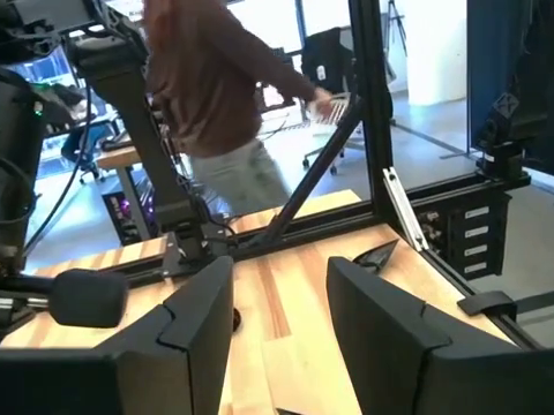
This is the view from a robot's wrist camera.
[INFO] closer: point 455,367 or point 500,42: Point 455,367
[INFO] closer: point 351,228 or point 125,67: Point 125,67
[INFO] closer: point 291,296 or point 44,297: Point 44,297
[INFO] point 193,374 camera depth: 60mm
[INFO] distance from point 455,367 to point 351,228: 661mm
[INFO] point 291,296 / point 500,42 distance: 2692mm
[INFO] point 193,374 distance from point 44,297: 186mm
